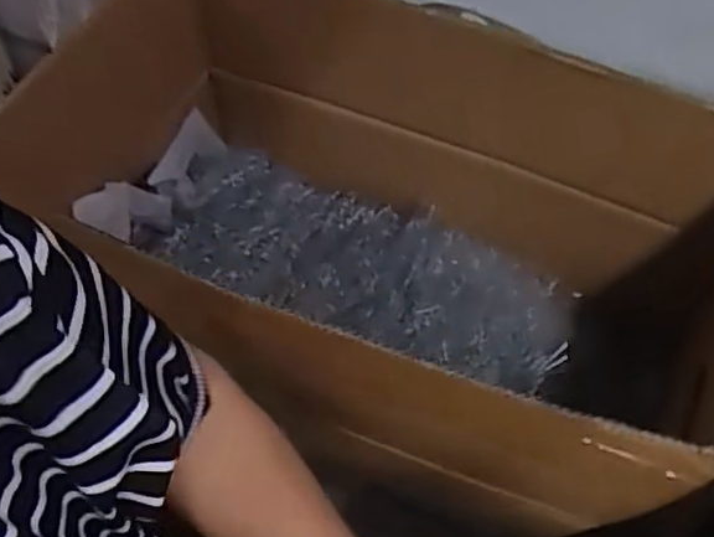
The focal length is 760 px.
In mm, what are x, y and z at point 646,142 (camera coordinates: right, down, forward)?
(268, -117, 688)

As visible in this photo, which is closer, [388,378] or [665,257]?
[388,378]

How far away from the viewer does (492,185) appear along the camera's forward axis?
2.717 ft

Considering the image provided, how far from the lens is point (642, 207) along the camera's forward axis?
756 millimetres

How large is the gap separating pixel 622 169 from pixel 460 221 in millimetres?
223

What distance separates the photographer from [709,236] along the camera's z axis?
28.40 inches

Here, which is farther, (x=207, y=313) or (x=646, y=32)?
(x=646, y=32)

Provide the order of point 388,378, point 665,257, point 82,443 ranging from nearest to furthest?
point 82,443 < point 388,378 < point 665,257

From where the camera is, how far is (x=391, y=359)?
497 millimetres

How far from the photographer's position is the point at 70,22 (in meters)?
1.019

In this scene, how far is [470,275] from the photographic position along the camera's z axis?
0.842 metres

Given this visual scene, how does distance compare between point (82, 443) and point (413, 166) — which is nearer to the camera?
point (82, 443)

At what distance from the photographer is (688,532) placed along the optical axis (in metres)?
0.524

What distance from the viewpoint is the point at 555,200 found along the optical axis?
804 mm

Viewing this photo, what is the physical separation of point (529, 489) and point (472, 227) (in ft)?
1.323

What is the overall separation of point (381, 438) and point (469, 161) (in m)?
0.342

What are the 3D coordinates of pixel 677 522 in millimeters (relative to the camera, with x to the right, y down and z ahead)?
(235, 187, 530)

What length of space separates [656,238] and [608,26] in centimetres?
24.5

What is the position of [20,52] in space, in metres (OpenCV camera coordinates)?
(-0.474, -0.305, 1.173)

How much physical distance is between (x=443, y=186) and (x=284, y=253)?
0.191m

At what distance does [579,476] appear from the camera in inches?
20.35

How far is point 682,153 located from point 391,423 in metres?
0.373

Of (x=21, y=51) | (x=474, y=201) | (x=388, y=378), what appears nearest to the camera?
(x=388, y=378)
